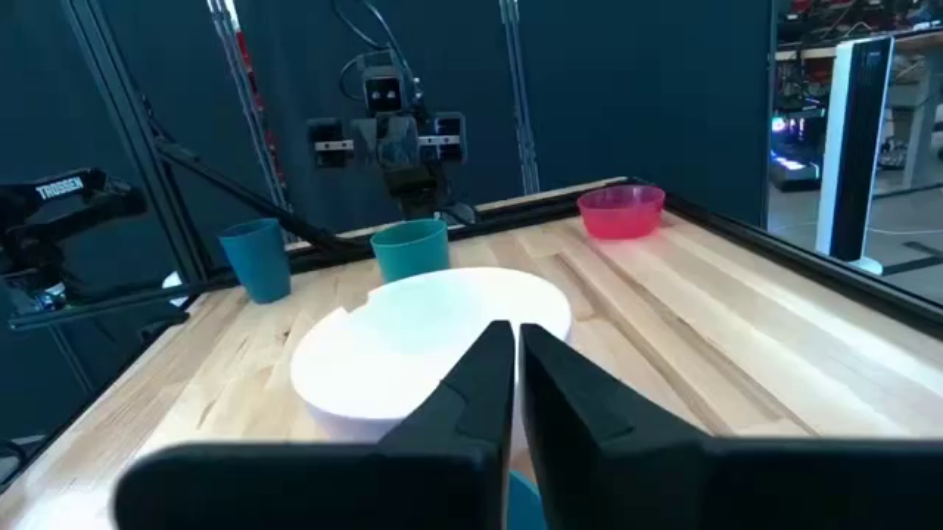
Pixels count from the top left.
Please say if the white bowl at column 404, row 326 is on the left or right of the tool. left
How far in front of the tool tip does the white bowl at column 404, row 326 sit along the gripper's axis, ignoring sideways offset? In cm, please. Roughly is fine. 23 cm
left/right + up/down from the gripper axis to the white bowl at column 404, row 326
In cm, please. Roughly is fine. left 6 cm, down 11 cm
